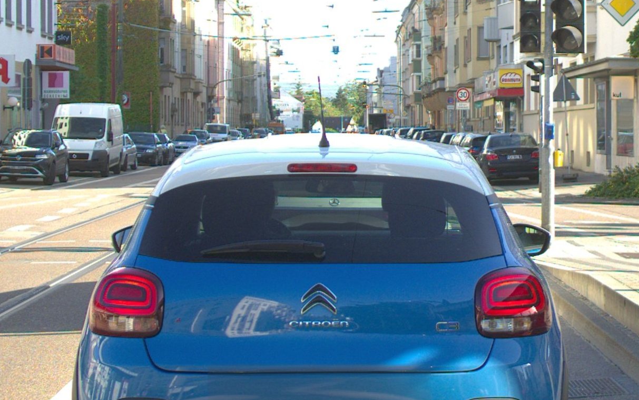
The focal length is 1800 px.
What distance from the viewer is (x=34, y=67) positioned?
6022 centimetres

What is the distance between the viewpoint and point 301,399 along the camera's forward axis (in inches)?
231

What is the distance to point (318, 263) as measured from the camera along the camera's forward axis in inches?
232

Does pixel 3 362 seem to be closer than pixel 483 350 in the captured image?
No

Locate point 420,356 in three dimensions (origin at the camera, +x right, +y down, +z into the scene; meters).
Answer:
(0.32, 0.50, 5.83)

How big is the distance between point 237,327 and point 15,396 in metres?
4.80

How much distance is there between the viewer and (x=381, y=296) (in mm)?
5903

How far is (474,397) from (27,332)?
8.29 meters

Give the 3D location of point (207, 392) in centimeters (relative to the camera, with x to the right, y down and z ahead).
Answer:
(-36, 61, 584)

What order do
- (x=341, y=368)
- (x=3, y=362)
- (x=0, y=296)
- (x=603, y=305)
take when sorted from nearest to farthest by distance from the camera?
(x=341, y=368) → (x=3, y=362) → (x=603, y=305) → (x=0, y=296)

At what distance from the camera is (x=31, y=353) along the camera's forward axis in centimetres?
1230

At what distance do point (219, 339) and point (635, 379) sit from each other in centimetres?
570

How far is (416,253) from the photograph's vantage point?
5.94 m

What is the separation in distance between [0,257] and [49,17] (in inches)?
1965

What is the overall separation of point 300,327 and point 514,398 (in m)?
0.73

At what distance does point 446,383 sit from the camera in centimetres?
583

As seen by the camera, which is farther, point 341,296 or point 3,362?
point 3,362

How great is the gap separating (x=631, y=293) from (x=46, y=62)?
48.4m

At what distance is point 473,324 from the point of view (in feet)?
19.3

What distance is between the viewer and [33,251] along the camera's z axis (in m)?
22.8

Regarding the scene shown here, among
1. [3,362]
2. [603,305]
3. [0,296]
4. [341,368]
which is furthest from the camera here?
[0,296]

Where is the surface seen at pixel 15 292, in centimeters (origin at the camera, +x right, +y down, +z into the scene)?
(-284, 85, 1697)

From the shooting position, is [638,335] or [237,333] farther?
[638,335]
